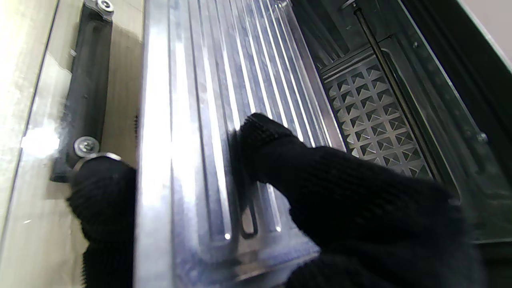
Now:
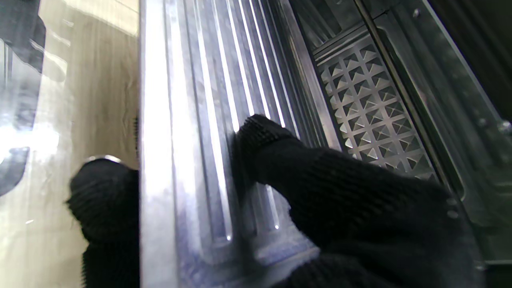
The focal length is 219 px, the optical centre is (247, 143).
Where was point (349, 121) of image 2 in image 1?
[356, 133]
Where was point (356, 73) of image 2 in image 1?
[362, 90]
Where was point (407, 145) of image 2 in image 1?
[408, 155]
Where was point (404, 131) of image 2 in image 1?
[406, 143]
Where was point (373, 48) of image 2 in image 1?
[378, 67]
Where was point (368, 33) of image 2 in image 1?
[373, 54]
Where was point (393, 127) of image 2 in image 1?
[396, 139]
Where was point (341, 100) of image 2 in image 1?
[348, 113]
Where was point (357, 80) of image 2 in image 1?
[363, 95]
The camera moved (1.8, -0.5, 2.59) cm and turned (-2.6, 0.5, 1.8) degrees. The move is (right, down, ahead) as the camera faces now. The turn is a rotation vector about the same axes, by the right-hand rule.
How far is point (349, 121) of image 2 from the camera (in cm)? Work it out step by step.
Same point in image 1: (356, 133)
Lens distortion: small
Without the rotation = (356, 133) rotated by (2.6, -0.5, -1.8) degrees = (353, 120)
Shift in x = 353 - 349 = 4 px, too small to triangulate
Depth by eye ≈ 27.6 cm
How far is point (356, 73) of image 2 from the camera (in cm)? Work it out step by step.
Same point in image 1: (362, 90)
Lens distortion: small
Without the rotation = (362, 90) rotated by (2.6, -0.5, -1.8) degrees = (359, 76)
Shift in x = 359 - 356 = 3 px, too small to triangulate
Depth by eye ≈ 27.5 cm
